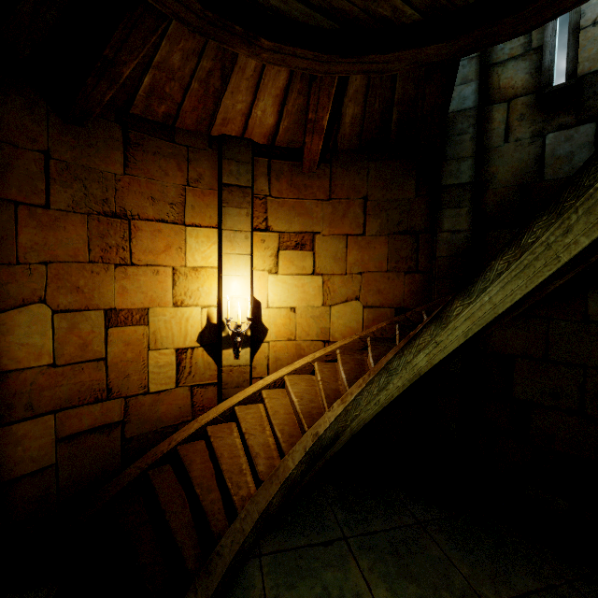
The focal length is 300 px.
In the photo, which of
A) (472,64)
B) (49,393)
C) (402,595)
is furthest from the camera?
(472,64)

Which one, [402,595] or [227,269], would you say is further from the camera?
[227,269]

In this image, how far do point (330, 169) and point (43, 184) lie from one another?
13.3ft

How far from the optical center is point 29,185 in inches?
136

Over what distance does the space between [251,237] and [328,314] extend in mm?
1890

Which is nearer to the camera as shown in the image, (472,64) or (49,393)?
(49,393)

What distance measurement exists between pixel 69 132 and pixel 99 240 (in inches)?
52.6

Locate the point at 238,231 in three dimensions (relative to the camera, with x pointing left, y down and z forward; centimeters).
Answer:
(98, -111, 489)

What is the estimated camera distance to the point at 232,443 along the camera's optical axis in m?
4.13

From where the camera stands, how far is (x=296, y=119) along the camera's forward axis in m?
4.27

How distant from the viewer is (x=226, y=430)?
4.50 m

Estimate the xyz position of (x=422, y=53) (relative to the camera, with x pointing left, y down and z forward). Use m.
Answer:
(-1.00, -1.98, 2.41)

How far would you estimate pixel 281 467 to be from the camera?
2855mm

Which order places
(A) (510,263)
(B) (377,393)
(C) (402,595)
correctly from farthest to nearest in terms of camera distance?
(C) (402,595), (B) (377,393), (A) (510,263)

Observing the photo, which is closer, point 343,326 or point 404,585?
point 404,585

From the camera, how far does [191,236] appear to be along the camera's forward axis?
4.73 metres

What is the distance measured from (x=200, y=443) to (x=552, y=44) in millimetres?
7478

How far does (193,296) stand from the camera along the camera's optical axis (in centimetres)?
480

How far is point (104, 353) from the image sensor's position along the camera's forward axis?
4105mm

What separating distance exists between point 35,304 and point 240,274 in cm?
261

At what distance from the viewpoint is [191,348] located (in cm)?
482

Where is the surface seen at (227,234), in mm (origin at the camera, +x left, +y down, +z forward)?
(1155, -1049, 4832)

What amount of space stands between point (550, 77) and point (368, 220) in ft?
9.79
